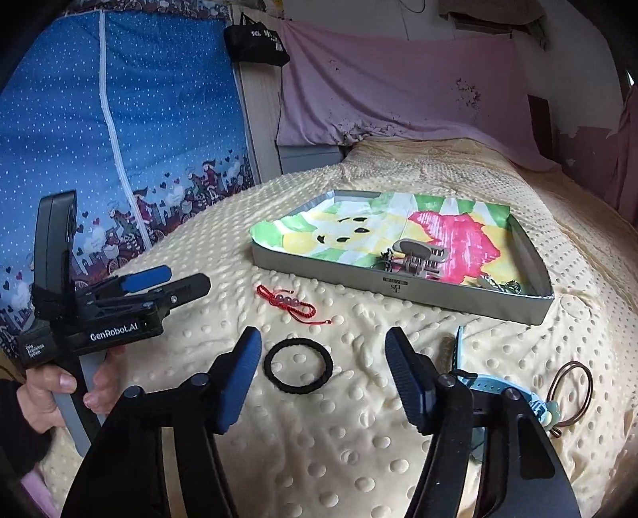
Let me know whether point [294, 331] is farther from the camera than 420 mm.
no
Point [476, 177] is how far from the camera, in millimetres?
about 608 mm
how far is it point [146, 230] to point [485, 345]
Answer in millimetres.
about 982 mm
